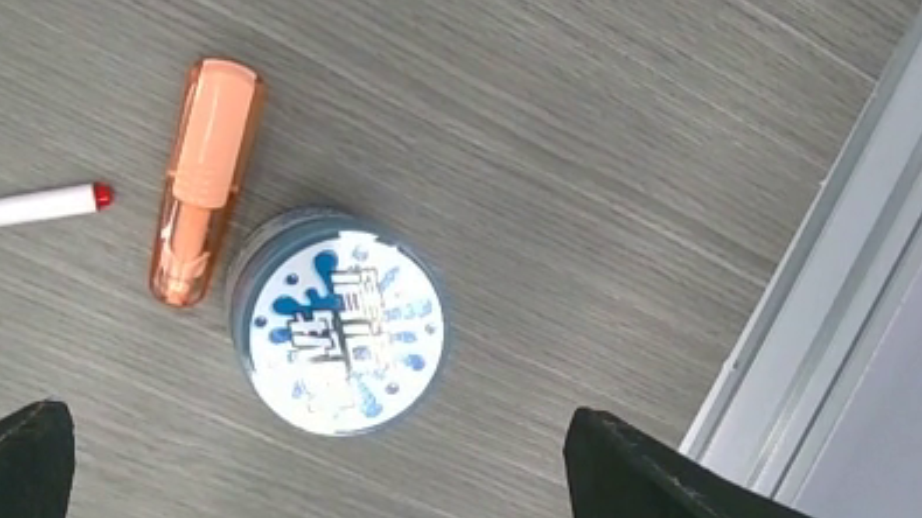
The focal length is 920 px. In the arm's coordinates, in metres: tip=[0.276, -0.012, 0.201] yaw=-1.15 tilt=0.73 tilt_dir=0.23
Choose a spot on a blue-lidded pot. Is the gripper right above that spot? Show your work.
Blue-lidded pot: at (337, 306)
Where the gripper would land: (254, 308)
Gap right in the image ≈ 0.024 m
Gap up in the image ≈ -0.001 m
Image right, in the arm's axes = (cos(yaw), sin(yaw)) = (cos(-1.15), sin(-1.15)) = (0.408, -0.913)
Image up, in the arm's axes = (-sin(yaw), cos(yaw)) = (0.913, 0.408)
Move = gap right * image right + gap up * image up = 0.024 * (0.408, -0.913) + (-0.001) * (0.913, 0.408) = (0.009, -0.022) m
Goal = tip + move = (0.276, -0.012) + (0.009, -0.022) = (0.285, -0.034) m
Distance to move = sqrt(0.009^2 + (-0.022)^2) = 0.024 m
Lined up (within 0.02 m)? 0.024 >= 0.02, so no
